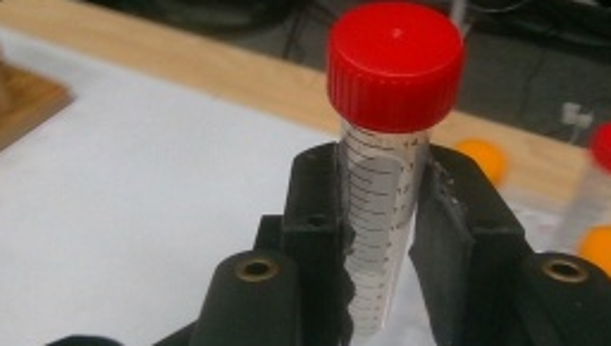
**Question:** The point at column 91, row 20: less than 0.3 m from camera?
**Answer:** no

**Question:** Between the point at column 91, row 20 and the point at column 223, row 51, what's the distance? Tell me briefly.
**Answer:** Estimated: 0.152 m.

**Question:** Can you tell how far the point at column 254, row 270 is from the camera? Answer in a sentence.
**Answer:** The point at column 254, row 270 sits about 0.072 m away.

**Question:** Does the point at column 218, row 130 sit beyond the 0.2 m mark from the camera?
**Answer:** yes

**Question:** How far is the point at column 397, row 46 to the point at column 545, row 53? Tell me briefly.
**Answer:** approx 1.783 m

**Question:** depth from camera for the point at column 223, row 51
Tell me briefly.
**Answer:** Around 0.496 m.

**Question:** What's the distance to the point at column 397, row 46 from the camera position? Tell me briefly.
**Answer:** Looks like 0.062 m.

